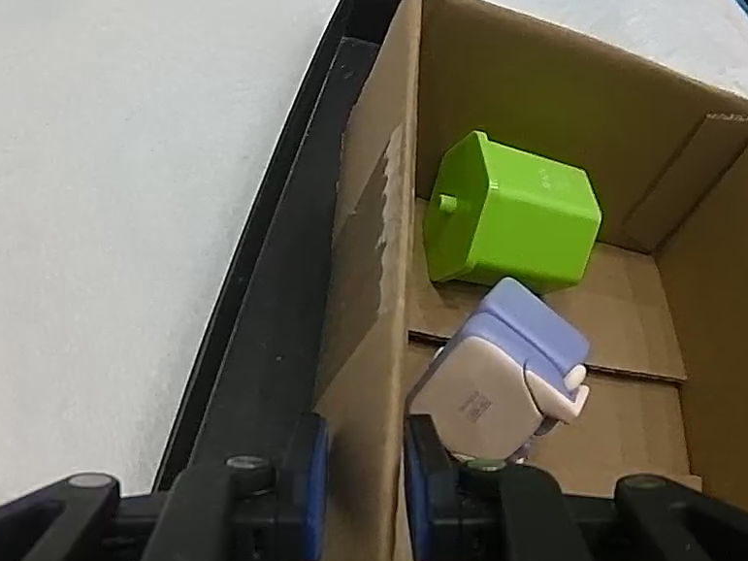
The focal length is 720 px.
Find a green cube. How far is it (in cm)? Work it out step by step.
Location: (507, 214)
Edges: (430, 198), (591, 246)
Size in pixels = √((591 - 430)² + (246 - 198)²) = 168 px
Physical size ≈ 6.4 cm
Distance = focal length · physical size / size in pixels = 720 · 6.4 / 168 = 27.4 cm
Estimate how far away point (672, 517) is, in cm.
8.0
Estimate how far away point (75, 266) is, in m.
0.26
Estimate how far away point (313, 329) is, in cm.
26.6
